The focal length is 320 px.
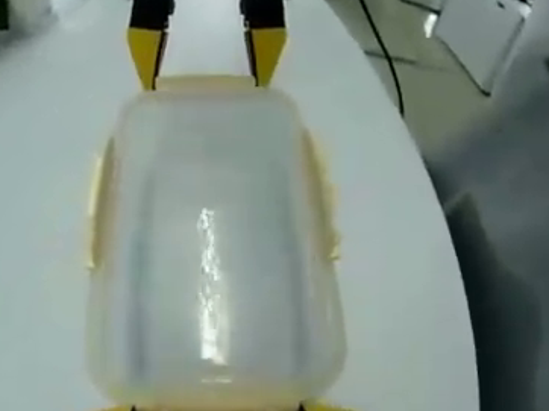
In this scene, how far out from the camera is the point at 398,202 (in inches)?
10.16

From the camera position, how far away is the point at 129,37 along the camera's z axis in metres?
0.16

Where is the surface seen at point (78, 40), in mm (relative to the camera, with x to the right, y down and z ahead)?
(-262, -254, 357)

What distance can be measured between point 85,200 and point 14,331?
0.12 metres

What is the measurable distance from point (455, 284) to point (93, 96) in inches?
15.04

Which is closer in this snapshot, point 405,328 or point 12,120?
point 405,328

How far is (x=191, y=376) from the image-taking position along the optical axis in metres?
0.16

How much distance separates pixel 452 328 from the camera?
207 millimetres

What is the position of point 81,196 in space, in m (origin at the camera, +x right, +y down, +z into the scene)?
(-0.150, -0.012, 0.221)

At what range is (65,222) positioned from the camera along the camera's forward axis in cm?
20.8

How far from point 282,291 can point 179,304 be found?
2.57 inches

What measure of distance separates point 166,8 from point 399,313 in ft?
0.81

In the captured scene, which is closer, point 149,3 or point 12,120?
point 149,3

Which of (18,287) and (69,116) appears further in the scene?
(69,116)

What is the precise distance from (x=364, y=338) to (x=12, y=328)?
0.809ft

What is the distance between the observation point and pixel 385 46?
2033 millimetres

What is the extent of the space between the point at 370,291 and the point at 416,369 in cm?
6.5

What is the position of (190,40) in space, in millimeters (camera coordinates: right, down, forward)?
(-94, -211, 357)

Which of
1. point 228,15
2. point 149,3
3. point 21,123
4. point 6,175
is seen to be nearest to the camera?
point 149,3

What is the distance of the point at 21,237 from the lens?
0.20m

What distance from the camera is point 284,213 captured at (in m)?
0.23

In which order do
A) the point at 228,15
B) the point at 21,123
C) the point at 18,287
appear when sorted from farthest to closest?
1. the point at 228,15
2. the point at 21,123
3. the point at 18,287

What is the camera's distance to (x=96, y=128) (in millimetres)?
262
